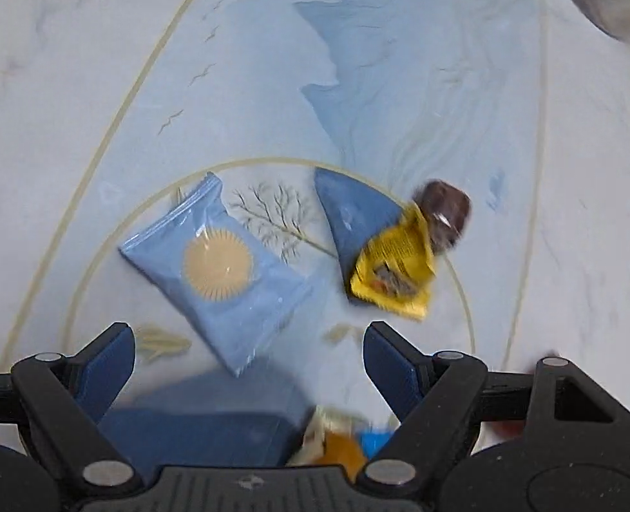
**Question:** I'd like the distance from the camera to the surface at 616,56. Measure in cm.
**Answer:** 46.1 centimeters

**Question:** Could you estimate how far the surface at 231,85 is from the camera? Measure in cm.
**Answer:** 26.8 centimeters

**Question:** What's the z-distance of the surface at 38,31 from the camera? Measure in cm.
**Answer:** 22.6 centimeters

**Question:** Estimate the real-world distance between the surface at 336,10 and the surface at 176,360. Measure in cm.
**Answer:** 25.2 centimeters

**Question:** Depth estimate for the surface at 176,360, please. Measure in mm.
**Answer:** 235 millimeters

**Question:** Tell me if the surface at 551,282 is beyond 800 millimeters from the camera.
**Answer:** no

